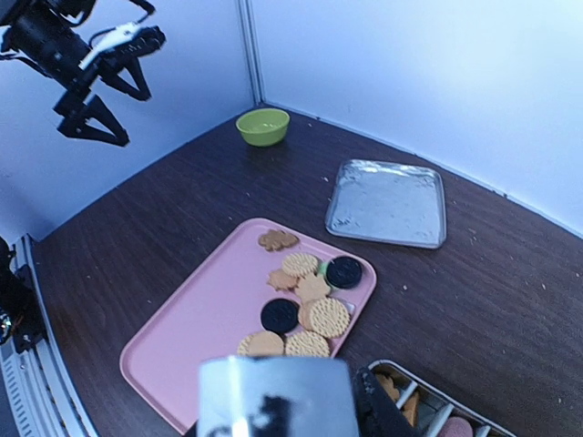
Is the surface at (x=83, y=246) in excess of 80 cm from the lens?
(A) Yes (B) No

B

What distance is the surface at (x=483, y=380) from the camera at?
(A) 39.9 cm (B) 27.7 cm

B

Need the closer of the surface at (x=215, y=160) and the surface at (x=123, y=133) to the camera.
(A) the surface at (x=123, y=133) (B) the surface at (x=215, y=160)

A

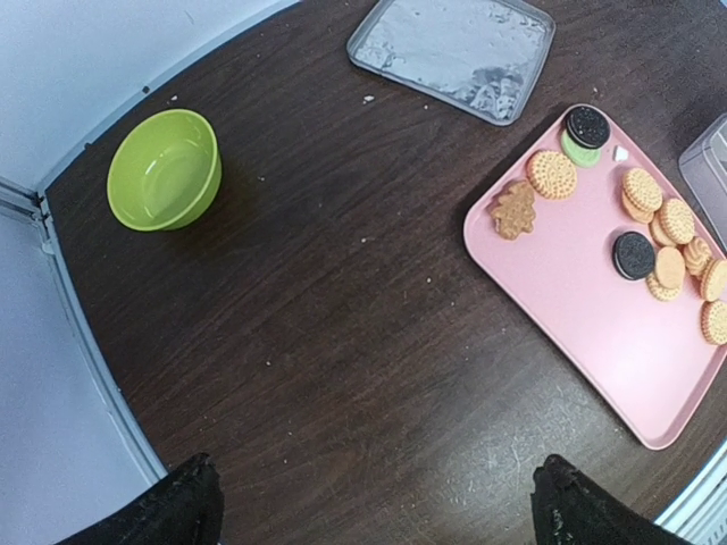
Is the surface at (x=387, y=160) in excess of 20 cm from the lens?
(A) No (B) Yes

B

What distance is the surface at (x=491, y=335) from the camera at?
(A) 30.6 cm (B) 57.5 cm (C) 108.1 cm (D) 16.3 cm

A

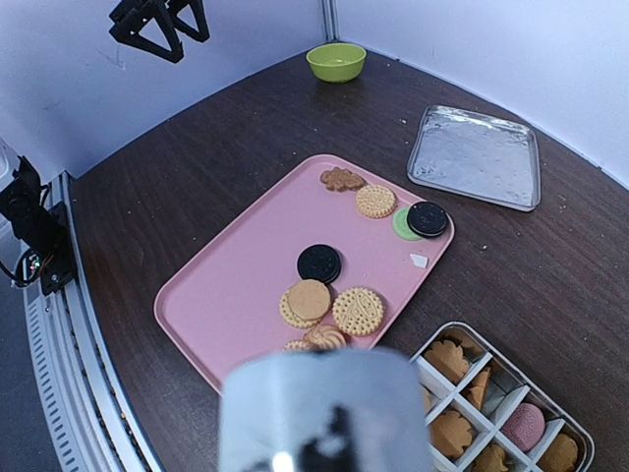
Is the surface at (x=178, y=373) in excess of 10 cm from the lens?
(A) Yes (B) No

A

What distance is the surface at (x=421, y=210) from the camera at?
(A) 7.7 cm (B) 16.7 cm (C) 36.3 cm

C

